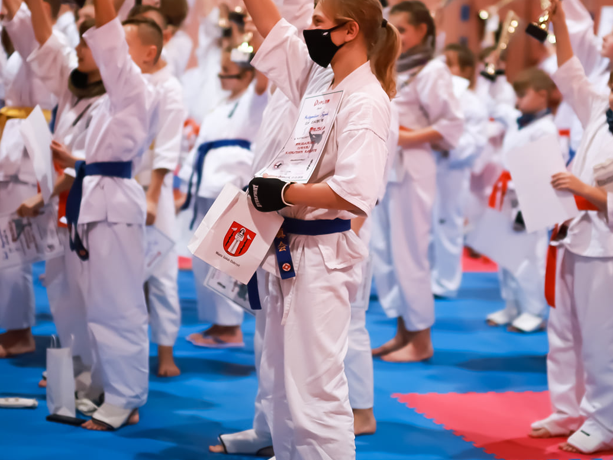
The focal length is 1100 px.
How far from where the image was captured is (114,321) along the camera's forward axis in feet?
14.0

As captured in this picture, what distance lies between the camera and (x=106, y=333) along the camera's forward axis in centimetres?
425

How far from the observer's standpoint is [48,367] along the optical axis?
4.25 metres

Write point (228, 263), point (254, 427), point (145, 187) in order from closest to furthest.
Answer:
point (228, 263)
point (254, 427)
point (145, 187)

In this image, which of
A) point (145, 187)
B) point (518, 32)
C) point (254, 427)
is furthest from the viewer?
point (518, 32)

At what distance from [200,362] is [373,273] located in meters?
1.25

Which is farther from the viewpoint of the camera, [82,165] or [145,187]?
[145,187]

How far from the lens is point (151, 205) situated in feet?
15.5

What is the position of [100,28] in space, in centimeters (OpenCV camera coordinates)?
(-72, -71, 386)

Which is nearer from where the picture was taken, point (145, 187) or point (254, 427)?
point (254, 427)

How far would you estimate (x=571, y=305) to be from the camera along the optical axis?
173 inches

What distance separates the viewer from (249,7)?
3.24m

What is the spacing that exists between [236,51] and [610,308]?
2.09 meters

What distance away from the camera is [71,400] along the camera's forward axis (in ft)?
14.2

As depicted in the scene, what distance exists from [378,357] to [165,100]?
5.93ft

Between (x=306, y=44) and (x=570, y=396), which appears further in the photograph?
(x=570, y=396)

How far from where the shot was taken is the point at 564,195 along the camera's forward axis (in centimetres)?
434

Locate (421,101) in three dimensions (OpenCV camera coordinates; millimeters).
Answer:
(580, -647, 5497)

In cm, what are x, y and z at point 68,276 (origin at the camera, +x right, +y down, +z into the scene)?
(-95, 18, 448)

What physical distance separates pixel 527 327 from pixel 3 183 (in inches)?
120

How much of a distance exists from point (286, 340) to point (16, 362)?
240 cm

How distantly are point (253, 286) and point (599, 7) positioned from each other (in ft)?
38.2

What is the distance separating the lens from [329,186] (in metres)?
2.97
